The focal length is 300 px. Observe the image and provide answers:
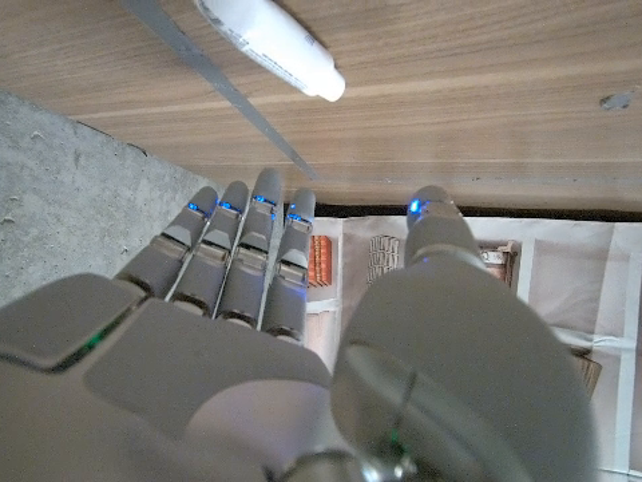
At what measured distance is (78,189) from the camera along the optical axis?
322 millimetres

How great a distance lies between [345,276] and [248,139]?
0.431m

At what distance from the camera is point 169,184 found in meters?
0.470

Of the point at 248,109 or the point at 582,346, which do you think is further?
the point at 582,346

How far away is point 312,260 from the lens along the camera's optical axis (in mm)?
691

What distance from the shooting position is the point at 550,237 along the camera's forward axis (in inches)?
23.87

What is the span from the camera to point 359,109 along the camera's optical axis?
258mm

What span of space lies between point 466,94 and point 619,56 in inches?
2.87

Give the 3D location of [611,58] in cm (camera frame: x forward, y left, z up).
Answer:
(19.2, -15.8, 9.3)

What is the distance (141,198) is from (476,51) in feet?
1.411

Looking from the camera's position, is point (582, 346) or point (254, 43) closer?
point (254, 43)

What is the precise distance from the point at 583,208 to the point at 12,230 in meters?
0.820

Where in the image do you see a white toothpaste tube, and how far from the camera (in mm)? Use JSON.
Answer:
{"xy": [265, 42], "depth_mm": 146}

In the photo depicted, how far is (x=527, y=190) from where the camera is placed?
0.495 metres

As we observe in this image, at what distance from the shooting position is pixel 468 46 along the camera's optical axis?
18.2 cm

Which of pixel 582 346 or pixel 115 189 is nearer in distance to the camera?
pixel 115 189

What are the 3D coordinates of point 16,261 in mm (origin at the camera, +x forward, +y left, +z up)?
(265, 316, -20)

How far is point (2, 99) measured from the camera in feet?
0.800
